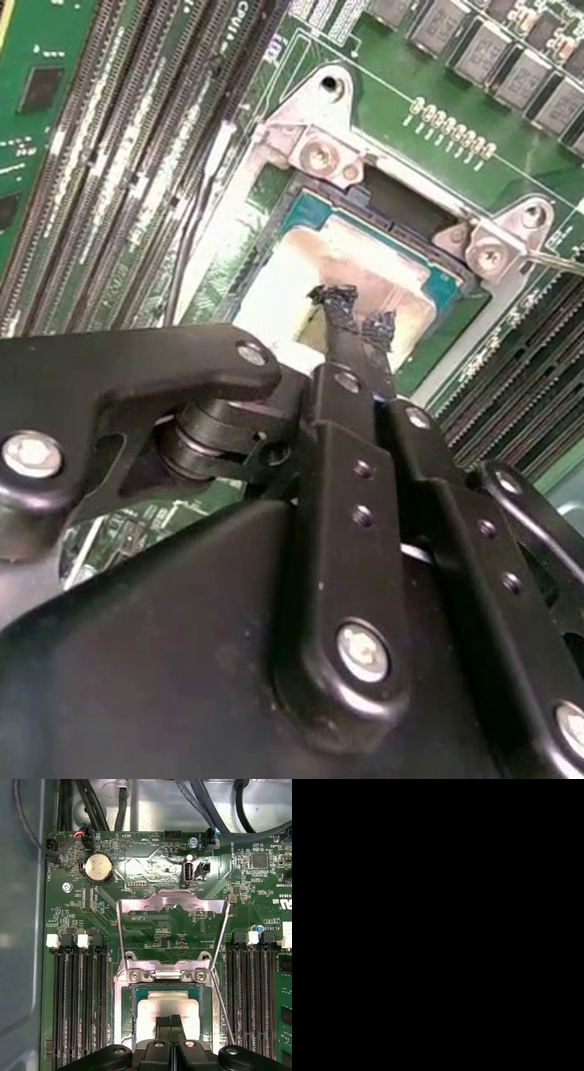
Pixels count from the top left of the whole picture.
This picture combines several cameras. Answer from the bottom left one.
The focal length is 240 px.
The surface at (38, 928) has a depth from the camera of 6.8 in.
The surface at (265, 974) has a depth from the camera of 6.7 in.
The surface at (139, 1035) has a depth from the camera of 6.4 in.
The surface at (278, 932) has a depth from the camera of 7.0 in.
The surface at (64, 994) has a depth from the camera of 6.8 in.
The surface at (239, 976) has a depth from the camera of 6.8 in.
